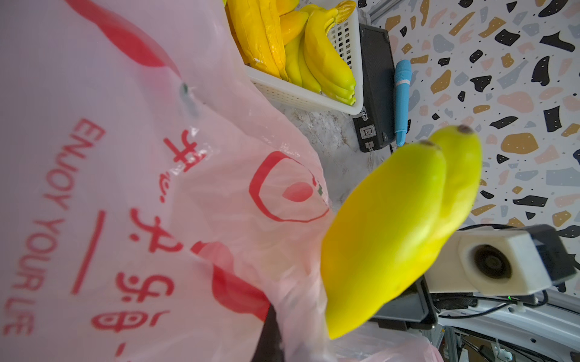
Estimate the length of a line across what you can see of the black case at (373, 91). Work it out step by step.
True span: about 31.0 cm
Edges: (373, 27), (374, 150)
Span in pixels = sqrt((374 - 373)^2 + (150 - 27)^2) = 123 px
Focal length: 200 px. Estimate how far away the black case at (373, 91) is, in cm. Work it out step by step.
Depth = focal length * true span / span in pixels = 200 * 31.0 / 123 = 50.4 cm
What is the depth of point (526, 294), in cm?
11.0
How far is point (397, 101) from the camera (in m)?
0.582
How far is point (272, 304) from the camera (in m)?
0.080
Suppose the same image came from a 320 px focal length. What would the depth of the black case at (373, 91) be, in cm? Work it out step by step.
Depth = focal length * true span / span in pixels = 320 * 31.0 / 123 = 80.7 cm
